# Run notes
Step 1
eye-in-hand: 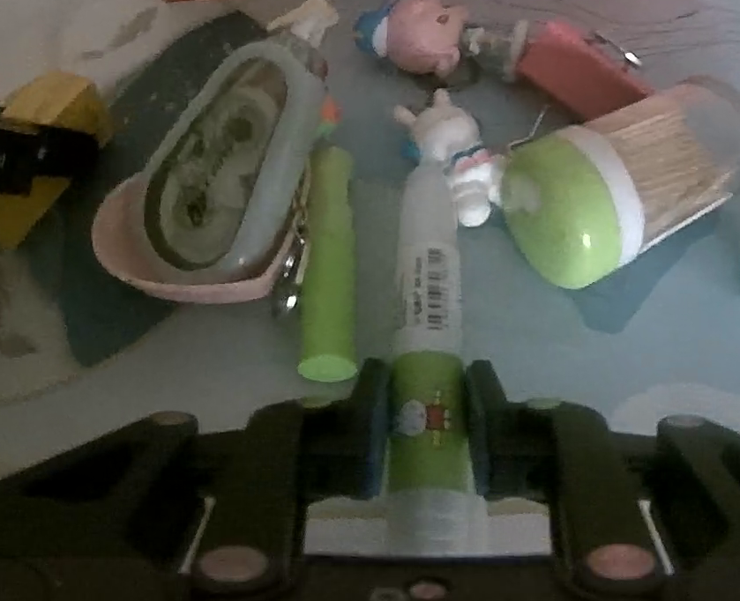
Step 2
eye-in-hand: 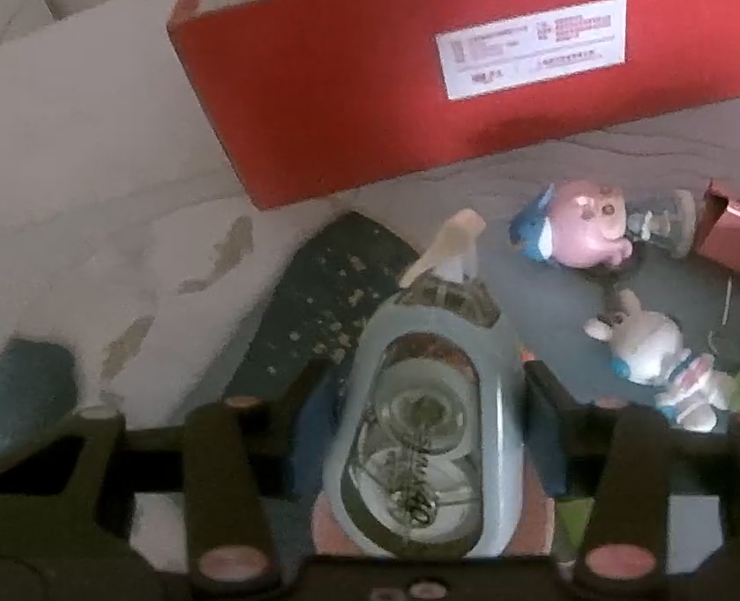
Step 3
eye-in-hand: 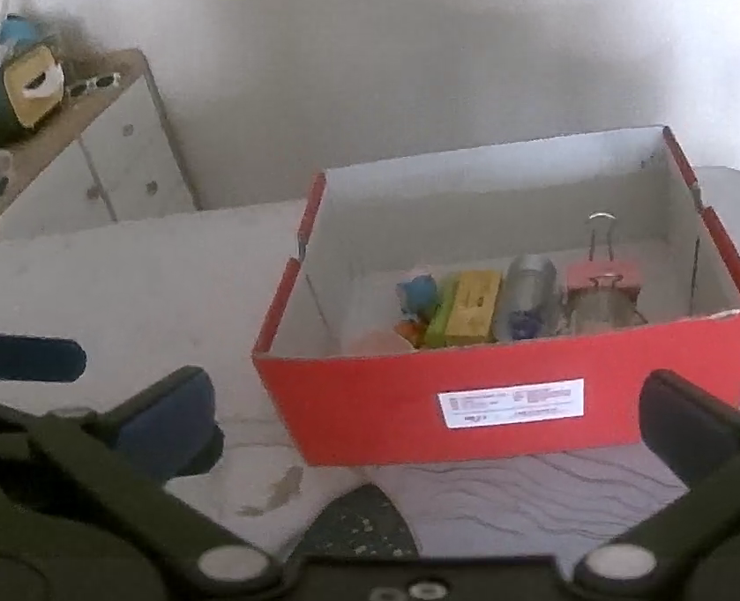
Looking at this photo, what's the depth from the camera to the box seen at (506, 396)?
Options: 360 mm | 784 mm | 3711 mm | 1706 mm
360 mm
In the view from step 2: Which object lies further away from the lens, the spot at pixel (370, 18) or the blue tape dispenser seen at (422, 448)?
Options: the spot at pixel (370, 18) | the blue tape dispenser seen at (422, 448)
the spot at pixel (370, 18)
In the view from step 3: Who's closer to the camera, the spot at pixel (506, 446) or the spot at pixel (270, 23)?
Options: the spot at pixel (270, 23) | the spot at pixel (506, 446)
the spot at pixel (506, 446)
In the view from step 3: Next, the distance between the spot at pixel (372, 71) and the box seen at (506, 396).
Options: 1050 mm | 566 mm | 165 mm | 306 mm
1050 mm
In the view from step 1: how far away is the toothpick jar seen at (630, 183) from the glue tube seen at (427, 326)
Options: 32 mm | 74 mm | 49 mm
74 mm
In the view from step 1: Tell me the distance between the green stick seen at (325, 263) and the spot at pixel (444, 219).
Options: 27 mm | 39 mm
39 mm
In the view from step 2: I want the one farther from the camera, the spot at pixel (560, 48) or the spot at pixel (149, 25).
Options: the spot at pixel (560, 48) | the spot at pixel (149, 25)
the spot at pixel (149, 25)
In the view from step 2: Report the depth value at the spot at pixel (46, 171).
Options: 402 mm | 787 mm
402 mm
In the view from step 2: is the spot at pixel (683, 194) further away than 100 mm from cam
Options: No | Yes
Yes
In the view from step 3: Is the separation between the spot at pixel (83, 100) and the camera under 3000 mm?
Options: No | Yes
Yes
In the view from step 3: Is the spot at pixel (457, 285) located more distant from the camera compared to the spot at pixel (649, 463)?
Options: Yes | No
Yes
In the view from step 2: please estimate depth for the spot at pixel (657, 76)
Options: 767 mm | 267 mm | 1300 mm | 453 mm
267 mm
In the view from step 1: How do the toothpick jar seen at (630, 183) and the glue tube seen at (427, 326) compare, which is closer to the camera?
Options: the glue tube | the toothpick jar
the glue tube
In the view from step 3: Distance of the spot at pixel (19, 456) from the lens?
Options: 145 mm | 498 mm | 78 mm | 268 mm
78 mm
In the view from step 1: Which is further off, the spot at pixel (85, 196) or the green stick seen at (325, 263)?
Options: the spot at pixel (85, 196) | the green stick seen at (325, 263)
the spot at pixel (85, 196)
